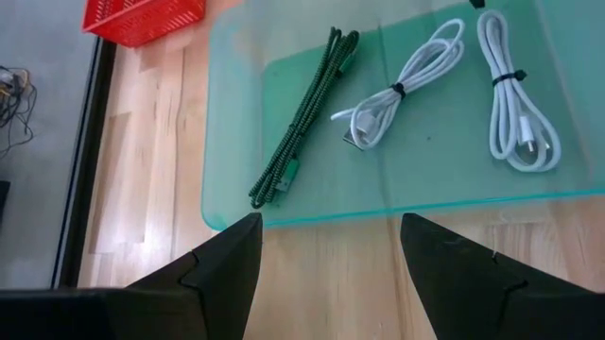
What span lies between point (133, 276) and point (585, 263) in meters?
0.37

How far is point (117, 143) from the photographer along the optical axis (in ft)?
1.22

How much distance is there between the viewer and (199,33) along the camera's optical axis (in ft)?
1.19

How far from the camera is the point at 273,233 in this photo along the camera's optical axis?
0.858 ft

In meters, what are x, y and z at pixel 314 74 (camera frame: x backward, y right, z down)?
(-0.285, 0.008, -0.092)

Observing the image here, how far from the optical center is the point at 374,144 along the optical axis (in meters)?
0.23

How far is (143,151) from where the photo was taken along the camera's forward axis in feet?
1.15

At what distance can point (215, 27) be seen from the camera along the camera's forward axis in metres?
0.36

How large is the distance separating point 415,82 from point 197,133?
0.22 meters

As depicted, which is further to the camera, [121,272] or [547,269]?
[121,272]

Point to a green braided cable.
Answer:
(304, 119)

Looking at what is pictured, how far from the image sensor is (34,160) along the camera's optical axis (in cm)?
197.5

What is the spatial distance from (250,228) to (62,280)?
364mm

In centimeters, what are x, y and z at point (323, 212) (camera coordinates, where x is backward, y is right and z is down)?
(-24.8, 1.5, 3.2)

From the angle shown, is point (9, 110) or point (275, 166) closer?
point (275, 166)

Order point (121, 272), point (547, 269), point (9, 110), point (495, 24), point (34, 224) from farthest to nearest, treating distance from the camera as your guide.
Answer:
point (9, 110) > point (34, 224) > point (121, 272) > point (495, 24) > point (547, 269)

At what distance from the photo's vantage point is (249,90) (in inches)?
12.28

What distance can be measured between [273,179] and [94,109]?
0.29 metres
